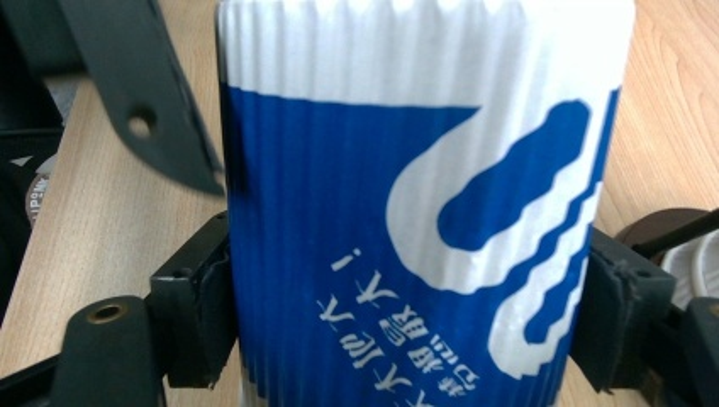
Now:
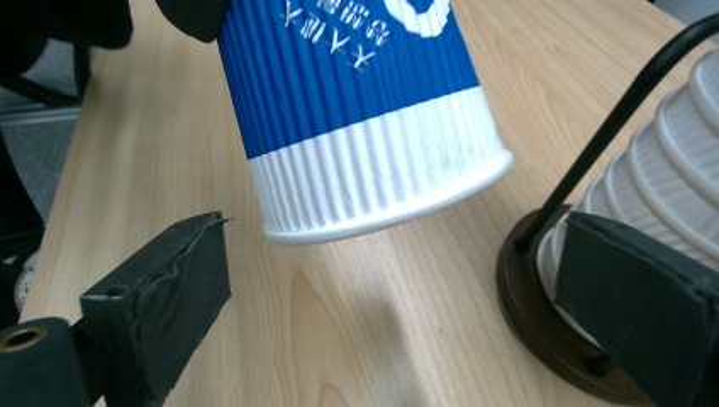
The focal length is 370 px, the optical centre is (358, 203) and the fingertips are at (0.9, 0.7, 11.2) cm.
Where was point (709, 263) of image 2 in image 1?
out of view
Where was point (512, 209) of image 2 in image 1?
[624, 201]
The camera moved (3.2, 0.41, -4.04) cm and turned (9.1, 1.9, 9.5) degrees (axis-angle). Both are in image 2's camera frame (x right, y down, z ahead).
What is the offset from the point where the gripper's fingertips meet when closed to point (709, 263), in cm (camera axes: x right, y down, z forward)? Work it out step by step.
Match in image 1: out of view, so can't triangulate
Depth ≈ 11.0 cm
Right of the camera = (x - centre x) · depth / focal length = (709 - 358) · 11.0 / 370 = 10.4 cm
Down from the camera = (y - centre y) · depth / focal length = (263 - 203) · 11.0 / 370 = 1.8 cm
From the fingertips = (right, down, depth) - fingertips = (10.4, 1.8, 11.0) - (0.9, 0.7, 11.2) = (9.5, 1.1, -0.2) cm
Would closing now pinch that exact spot? no
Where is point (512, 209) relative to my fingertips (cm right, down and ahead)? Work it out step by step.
Match in image 1: (624, 201)
Lens distortion: small
With the camera's turn undone = (624, 201) rotated by (-9.1, -1.9, -9.5) degrees = (607, 217)
Parallax in x = 607 - 512 = 95 px
Pixels from centre = 607 - 358 = 249 px
Depth = (focal length · move right - pixels from centre · move ahead) / parallax = (370 · 3.2 - 249 · (-4.04)) / 95 = (1184 - (-1005.96)) / 95 = 2189.96 / 95 = 23.1 cm
Right of the camera = (x - centre x) · depth / focal length = (512 - 358) · 23.1 / 370 = 9.6 cm
Down from the camera = (y - centre y) · depth / focal length = (209 - 203) · 23.1 / 370 = 0.4 cm
From the fingertips = (right, down, depth) - fingertips = (9.6, 0.4, 23.1) - (0.9, 0.7, 11.2) = (8.7, -0.3, 11.9) cm
Would closing now pinch that exact spot? no
